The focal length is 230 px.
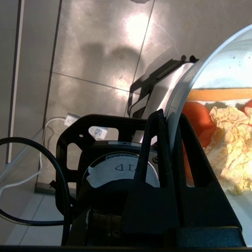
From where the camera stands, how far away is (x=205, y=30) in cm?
101.0

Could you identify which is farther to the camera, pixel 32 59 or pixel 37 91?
pixel 37 91

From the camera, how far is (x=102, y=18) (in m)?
1.00

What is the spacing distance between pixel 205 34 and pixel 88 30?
52.9cm

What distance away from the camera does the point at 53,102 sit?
1.13 metres

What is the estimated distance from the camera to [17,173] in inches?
33.27

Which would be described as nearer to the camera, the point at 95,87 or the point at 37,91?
the point at 37,91

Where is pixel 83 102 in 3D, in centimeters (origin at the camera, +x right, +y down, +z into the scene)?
(-20.7, -11.1, 113.0)

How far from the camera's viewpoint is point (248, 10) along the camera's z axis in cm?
97.6

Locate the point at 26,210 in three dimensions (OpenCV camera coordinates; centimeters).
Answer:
(-46.6, 40.2, 110.4)

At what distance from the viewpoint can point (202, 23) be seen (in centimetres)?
99.9

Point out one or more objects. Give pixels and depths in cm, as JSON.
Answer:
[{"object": "tiled floor", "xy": [98, 42], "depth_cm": 103.7}]

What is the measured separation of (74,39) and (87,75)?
165 millimetres

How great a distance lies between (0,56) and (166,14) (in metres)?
0.72

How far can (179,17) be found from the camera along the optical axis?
992 millimetres

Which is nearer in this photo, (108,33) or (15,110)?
(15,110)

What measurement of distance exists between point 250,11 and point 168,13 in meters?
0.38

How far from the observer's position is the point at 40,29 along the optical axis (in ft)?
2.54
